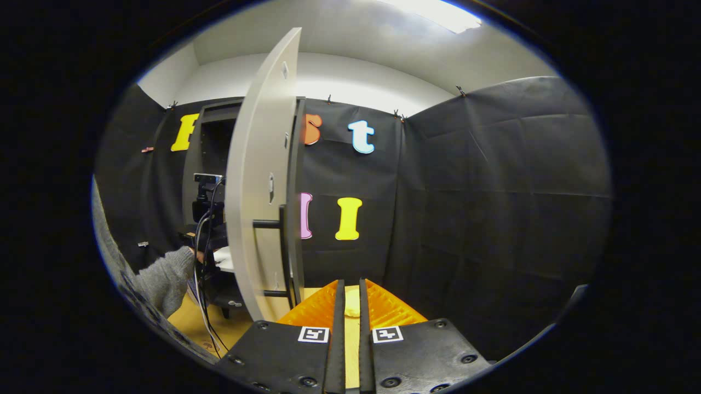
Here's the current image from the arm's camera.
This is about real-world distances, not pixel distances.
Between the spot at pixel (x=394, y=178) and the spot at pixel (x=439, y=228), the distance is 49 centimeters.
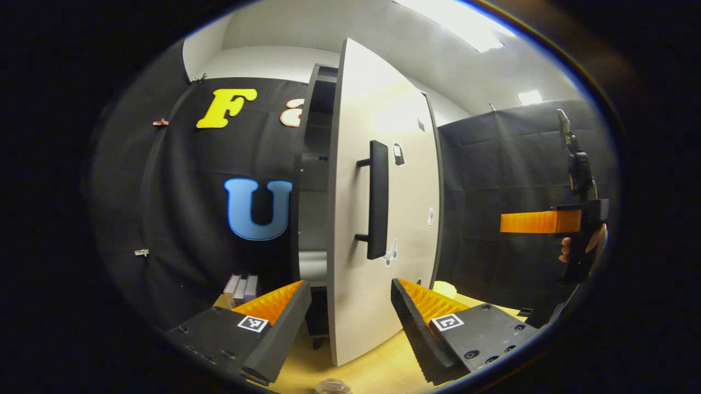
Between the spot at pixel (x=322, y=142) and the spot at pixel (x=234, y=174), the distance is 43 centimeters.
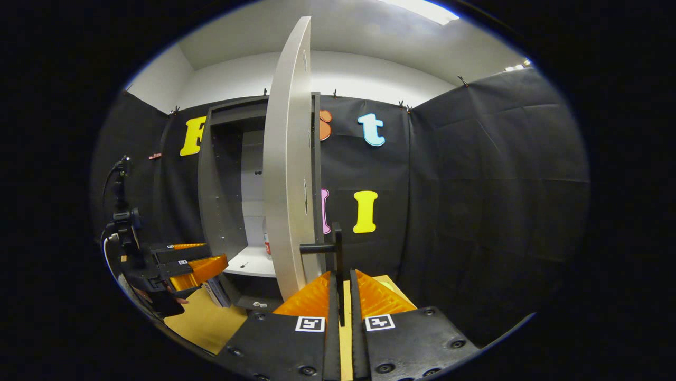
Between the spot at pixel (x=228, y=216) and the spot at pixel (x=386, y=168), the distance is 94 centimeters.
